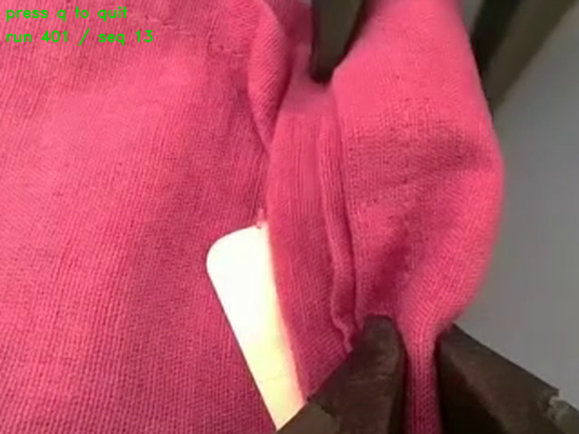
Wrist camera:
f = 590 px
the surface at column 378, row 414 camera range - 67 millimeters
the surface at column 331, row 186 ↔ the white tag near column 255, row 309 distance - 29 millimeters
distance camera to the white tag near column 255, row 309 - 118 millimeters
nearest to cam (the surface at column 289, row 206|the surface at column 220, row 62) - the surface at column 289, row 206
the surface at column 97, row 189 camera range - 124 millimeters
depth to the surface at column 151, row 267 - 120 millimeters
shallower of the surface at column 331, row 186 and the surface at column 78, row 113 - the surface at column 331, row 186
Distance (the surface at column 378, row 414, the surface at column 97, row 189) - 81 millimeters
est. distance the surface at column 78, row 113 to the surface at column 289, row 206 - 51 millimeters
